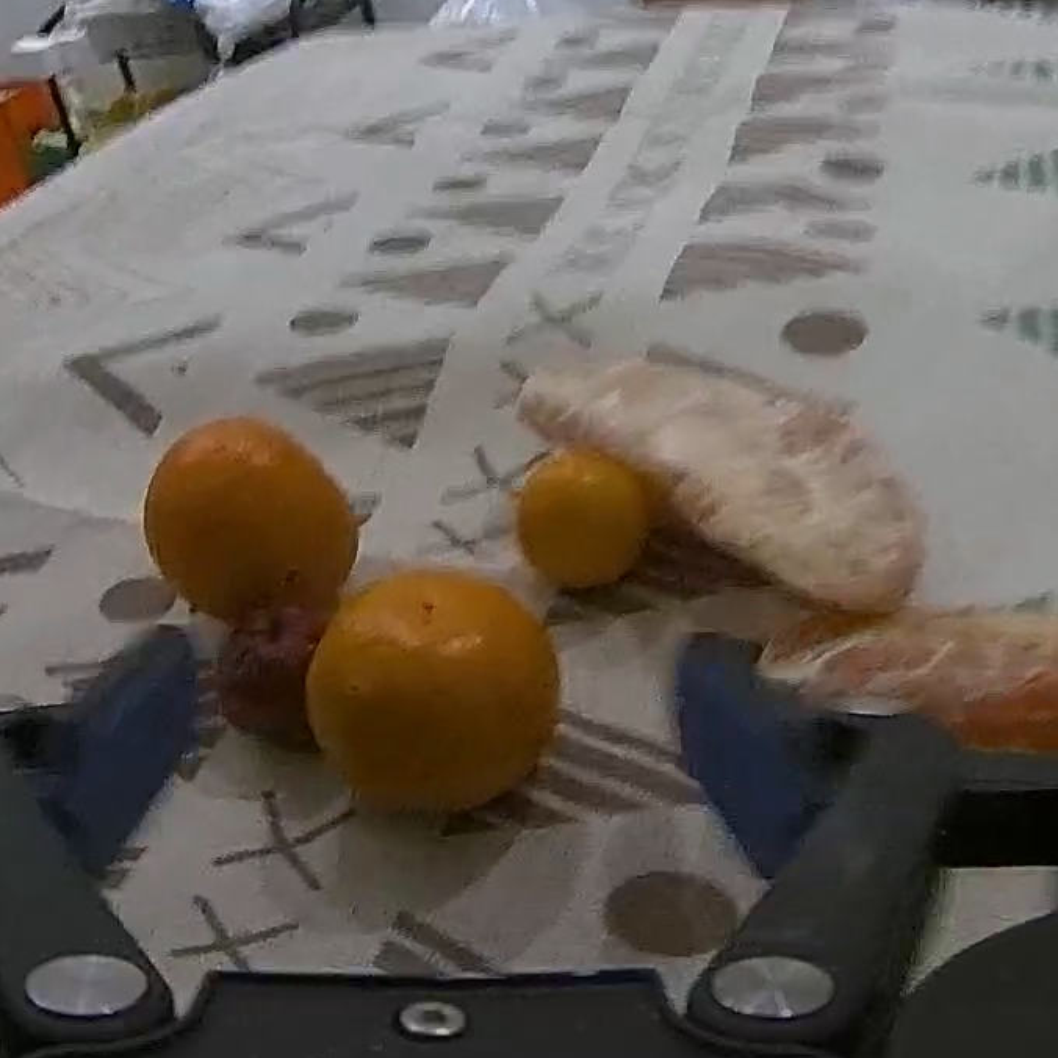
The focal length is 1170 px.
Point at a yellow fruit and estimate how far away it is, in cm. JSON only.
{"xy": [429, 695], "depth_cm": 15.9}
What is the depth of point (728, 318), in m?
0.26
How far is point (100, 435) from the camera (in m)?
0.29
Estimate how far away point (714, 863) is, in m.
0.15
